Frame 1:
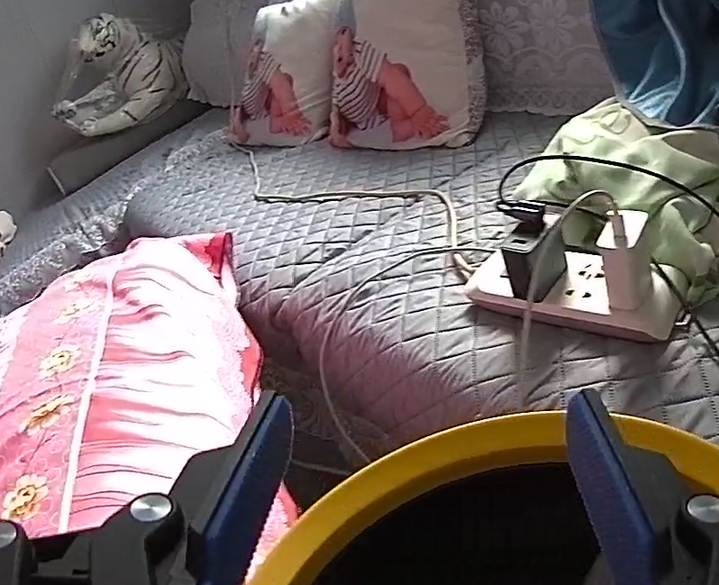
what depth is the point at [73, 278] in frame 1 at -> In camera coordinates, the point at [73, 278] in frame 1 has a depth of 61.6 cm.
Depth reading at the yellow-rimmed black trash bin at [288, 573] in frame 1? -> The camera sees the yellow-rimmed black trash bin at [288, 573] in frame 1 at a depth of 25.5 cm.
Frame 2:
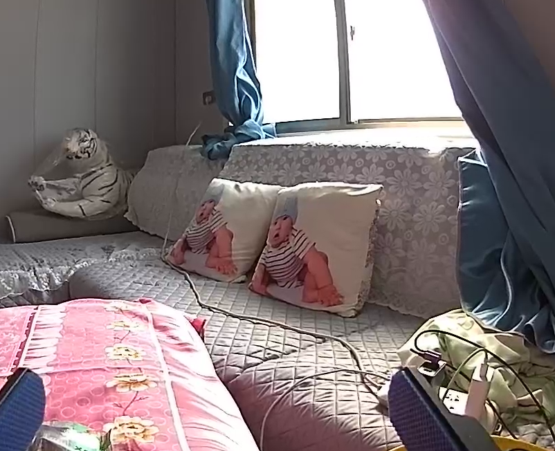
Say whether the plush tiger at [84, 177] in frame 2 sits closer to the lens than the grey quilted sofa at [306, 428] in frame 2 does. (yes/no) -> no
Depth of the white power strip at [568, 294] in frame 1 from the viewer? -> The camera sees the white power strip at [568, 294] in frame 1 at a depth of 45.0 cm.
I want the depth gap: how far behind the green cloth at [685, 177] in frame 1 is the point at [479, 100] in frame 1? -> Seen from the camera, the point at [479, 100] in frame 1 lies further off than the green cloth at [685, 177] in frame 1 by about 46.4 cm.
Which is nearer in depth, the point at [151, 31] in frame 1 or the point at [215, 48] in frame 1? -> Comparing the point at [151, 31] in frame 1 and the point at [215, 48] in frame 1, the smaller distance from the camera belongs to the point at [215, 48] in frame 1.
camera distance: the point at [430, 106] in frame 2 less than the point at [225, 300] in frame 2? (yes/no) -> no
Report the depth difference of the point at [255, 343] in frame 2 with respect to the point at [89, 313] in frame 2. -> Behind the point at [89, 313] in frame 2, at a greater camera distance, sits the point at [255, 343] in frame 2, by 25.9 cm.
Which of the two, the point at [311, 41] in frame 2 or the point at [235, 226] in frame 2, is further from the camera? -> When the point at [311, 41] in frame 2 and the point at [235, 226] in frame 2 are compared by camera distance, the farther is the point at [311, 41] in frame 2.
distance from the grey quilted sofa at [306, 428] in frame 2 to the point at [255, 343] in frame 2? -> The distance from the grey quilted sofa at [306, 428] in frame 2 to the point at [255, 343] in frame 2 is 28.5 cm.
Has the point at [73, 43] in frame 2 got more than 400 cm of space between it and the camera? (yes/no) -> no
